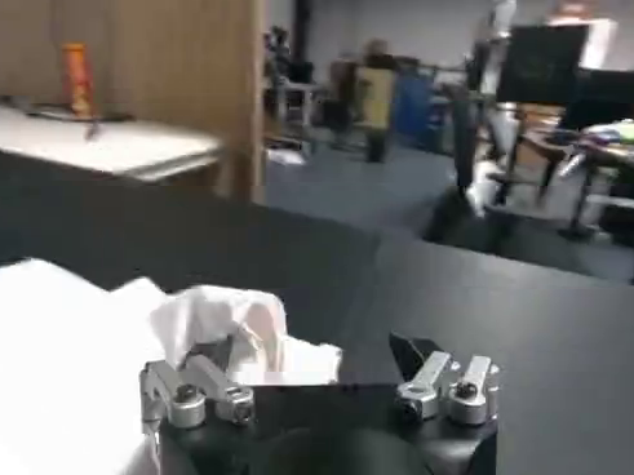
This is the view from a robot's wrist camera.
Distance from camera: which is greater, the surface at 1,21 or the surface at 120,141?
The surface at 1,21.
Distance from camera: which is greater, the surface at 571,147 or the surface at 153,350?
The surface at 571,147.
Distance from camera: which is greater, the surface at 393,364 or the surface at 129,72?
The surface at 129,72.
